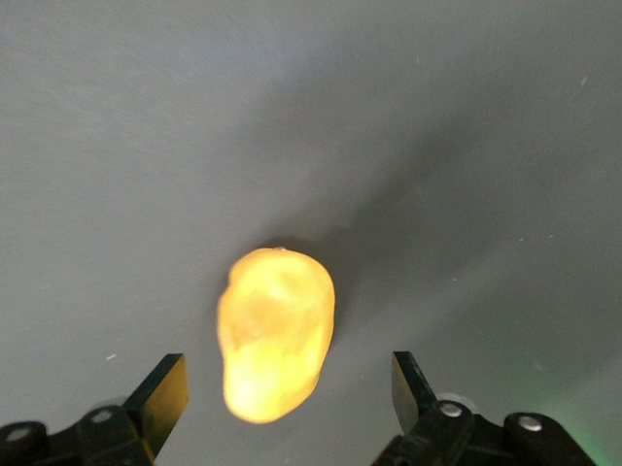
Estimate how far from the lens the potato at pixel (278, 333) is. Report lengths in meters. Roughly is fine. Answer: 0.18 meters
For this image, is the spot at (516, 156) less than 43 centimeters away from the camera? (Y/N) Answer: Y
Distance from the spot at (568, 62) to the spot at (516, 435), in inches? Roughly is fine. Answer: 7 inches
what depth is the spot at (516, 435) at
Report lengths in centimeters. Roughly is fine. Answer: 10 centimeters
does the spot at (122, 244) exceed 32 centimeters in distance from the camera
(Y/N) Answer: N
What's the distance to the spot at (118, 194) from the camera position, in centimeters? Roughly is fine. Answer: 19 centimeters
